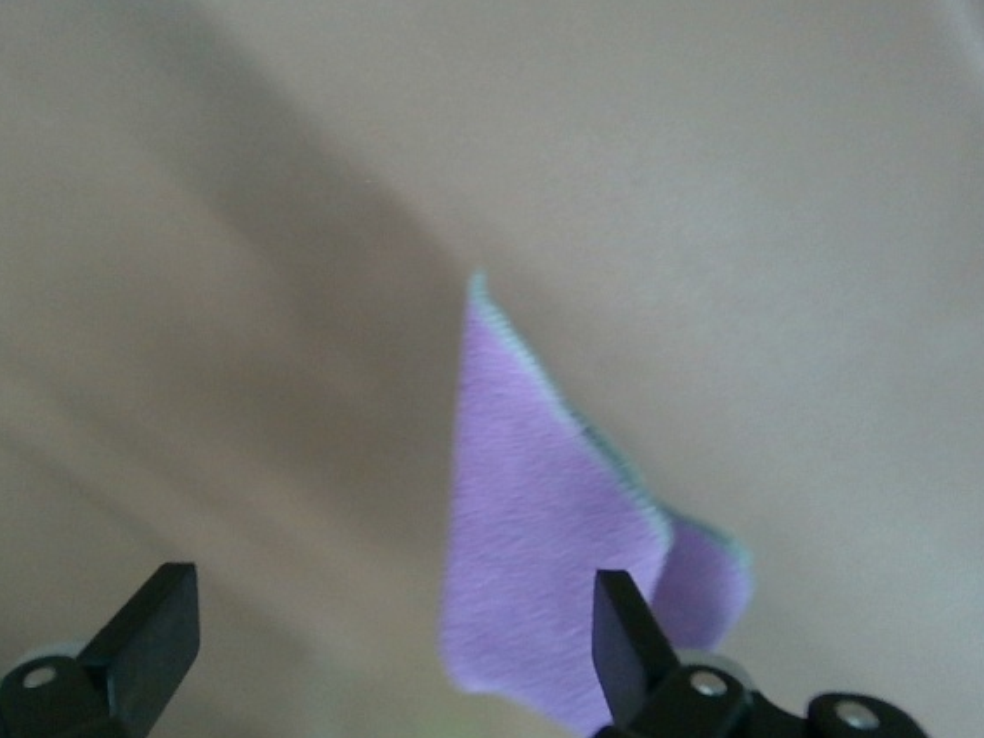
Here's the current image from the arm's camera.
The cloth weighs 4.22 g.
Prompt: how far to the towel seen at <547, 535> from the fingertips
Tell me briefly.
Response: About 8.5 cm straight-line.

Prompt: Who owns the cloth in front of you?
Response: Can't tell from the photo.

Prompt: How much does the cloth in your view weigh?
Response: 4.22 g

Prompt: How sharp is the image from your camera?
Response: The image is rather soft and slightly blurry overall.

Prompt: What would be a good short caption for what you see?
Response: Purple cloth near a robot gripper

